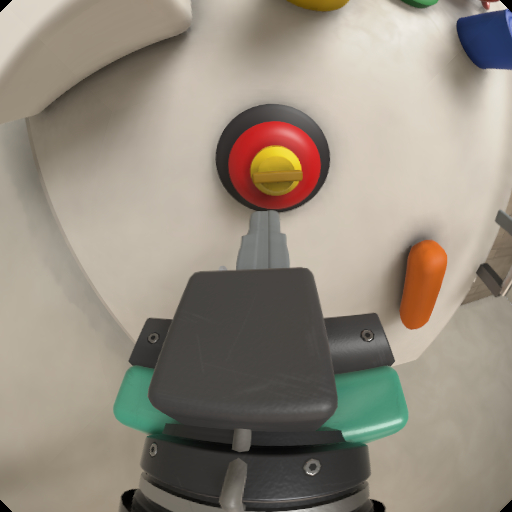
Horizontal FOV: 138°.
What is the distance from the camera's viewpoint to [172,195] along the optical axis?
230 millimetres

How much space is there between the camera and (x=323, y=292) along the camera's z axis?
313 millimetres

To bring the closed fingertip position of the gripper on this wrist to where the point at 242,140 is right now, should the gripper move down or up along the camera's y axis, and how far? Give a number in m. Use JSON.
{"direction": "up", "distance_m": 0.065}

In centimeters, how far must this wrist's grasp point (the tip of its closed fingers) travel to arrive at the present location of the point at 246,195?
3.4

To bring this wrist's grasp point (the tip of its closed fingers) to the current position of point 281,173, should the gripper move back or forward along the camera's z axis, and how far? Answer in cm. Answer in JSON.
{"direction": "back", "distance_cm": 2.6}

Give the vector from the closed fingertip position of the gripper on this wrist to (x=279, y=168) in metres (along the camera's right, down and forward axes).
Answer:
(0.010, -0.036, -0.019)

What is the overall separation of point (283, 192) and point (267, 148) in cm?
3.7

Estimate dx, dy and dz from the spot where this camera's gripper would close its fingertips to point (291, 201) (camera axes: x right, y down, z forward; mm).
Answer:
(24, -21, 18)

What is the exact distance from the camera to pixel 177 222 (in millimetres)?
251

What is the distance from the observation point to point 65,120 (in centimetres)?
15.8

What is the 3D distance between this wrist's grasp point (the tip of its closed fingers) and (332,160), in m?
0.110

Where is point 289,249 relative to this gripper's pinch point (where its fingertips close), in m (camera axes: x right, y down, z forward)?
(0.035, 0.020, 0.103)

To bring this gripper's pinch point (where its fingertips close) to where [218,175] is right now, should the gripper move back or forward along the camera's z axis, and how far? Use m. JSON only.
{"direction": "forward", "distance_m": 0.040}

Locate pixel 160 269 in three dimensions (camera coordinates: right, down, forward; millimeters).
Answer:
(-143, 20, 297)

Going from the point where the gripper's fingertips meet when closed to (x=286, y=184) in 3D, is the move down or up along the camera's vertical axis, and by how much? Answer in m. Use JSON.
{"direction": "up", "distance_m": 0.026}

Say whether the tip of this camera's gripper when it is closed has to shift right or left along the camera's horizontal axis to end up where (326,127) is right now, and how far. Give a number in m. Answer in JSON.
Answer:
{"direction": "right", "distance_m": 0.064}

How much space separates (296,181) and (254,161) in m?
0.036

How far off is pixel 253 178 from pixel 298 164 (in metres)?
0.038

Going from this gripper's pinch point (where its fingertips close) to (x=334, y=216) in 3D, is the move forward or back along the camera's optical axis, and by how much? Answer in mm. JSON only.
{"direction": "forward", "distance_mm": 73}

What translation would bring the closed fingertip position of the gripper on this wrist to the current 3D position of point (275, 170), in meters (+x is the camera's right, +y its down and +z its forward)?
(0.007, -0.035, -0.018)
